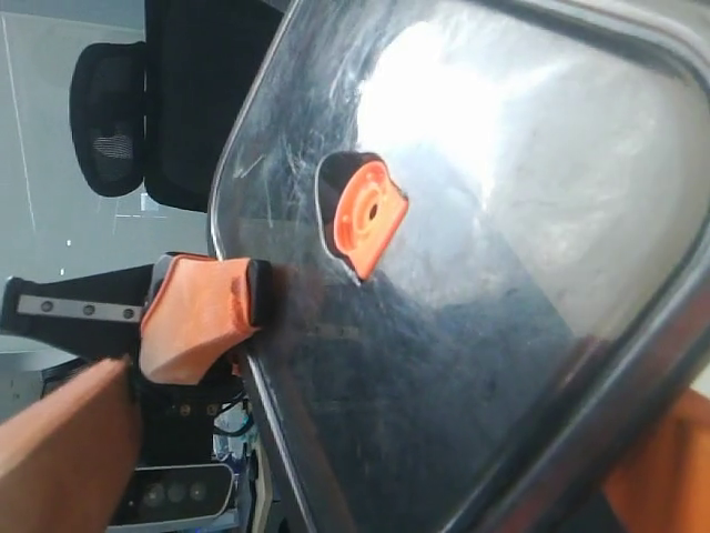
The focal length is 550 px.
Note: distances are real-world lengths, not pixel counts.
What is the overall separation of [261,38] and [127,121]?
0.850 ft

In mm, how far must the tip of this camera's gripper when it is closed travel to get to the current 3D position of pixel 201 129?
910

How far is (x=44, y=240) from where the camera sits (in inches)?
53.38

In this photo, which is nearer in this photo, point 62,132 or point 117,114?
point 117,114

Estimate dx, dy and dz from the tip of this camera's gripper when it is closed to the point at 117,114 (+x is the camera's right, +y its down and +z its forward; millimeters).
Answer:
(-382, -238, 769)

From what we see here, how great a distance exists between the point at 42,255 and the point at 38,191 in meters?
0.17

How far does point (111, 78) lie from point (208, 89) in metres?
0.15

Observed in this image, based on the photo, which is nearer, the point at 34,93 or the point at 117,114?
the point at 117,114

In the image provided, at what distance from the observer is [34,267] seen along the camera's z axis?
1.38m

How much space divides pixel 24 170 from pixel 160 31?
61.9 centimetres

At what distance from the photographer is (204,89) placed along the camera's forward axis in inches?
36.61

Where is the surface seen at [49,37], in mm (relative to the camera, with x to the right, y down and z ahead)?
(-635, -428, 1154)

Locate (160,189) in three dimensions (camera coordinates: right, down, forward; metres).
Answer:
(-0.351, -0.096, 1.001)

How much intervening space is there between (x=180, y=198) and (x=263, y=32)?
0.33 metres

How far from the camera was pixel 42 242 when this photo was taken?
53.45 inches

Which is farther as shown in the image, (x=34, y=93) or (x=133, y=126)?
(x=34, y=93)

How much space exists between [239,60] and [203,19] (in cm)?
8.1

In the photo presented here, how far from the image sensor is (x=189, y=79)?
918 mm

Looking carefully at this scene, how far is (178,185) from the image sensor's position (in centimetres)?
100.0

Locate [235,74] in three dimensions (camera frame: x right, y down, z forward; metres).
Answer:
(-0.198, -0.282, 0.929)

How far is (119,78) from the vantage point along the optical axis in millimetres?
872

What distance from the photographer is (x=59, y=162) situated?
1.27 metres

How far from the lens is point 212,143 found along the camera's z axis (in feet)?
3.20
